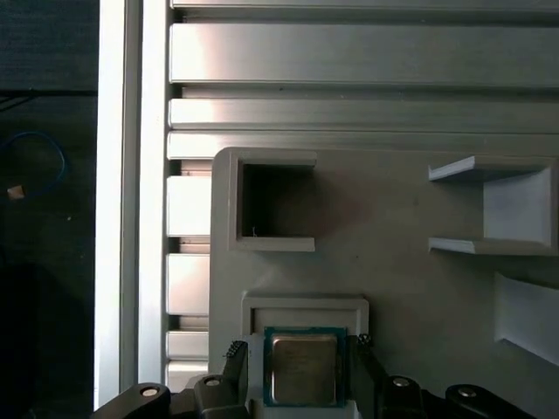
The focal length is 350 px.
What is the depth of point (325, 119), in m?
0.180
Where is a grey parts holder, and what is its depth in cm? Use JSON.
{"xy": [519, 185], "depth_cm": 14.5}
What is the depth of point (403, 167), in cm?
17.1
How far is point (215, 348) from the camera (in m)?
0.171
